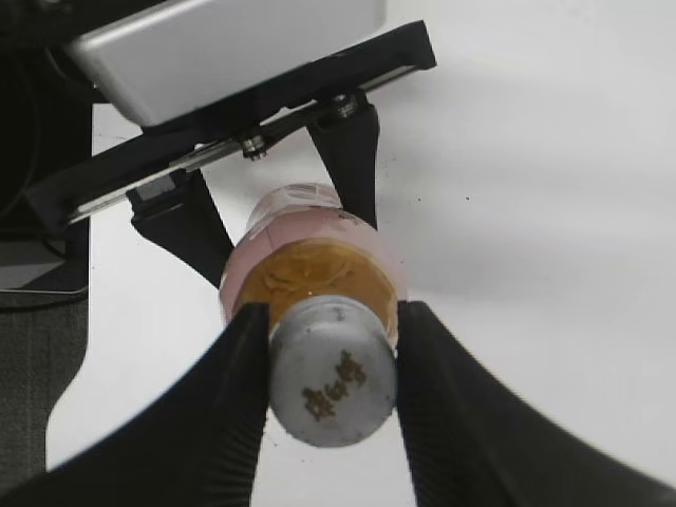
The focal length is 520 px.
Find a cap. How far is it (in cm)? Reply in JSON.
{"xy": [332, 358], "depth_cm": 10.3}
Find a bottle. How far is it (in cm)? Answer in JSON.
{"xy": [308, 259], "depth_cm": 13.8}
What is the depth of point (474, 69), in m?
0.322
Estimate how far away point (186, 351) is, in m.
0.324
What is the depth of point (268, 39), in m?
0.111
